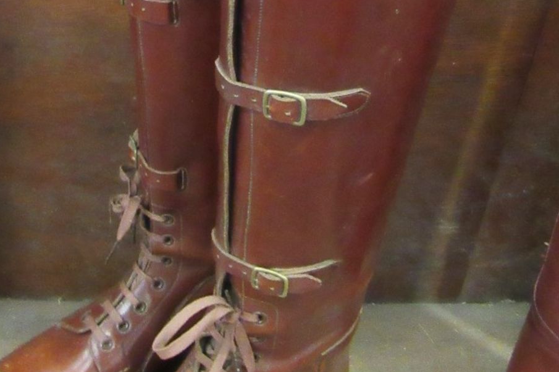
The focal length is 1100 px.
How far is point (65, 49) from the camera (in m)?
0.737
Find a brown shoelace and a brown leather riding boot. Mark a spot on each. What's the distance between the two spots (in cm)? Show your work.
Brown shoelace: pixel (138, 271), depth: about 71.3 cm
Brown leather riding boot: pixel (282, 204), depth: about 58.6 cm
Gap in the image plane: about 10.4 cm
Depth gap = 71.3 - 58.6 = 12.7 cm
Total distance = sqrt(gap in the image plane^2 + depth gap^2) = sqrt(10.4^2 + 12.7^2) = 16.4 cm
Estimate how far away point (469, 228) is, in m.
0.823
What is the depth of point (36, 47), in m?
0.736
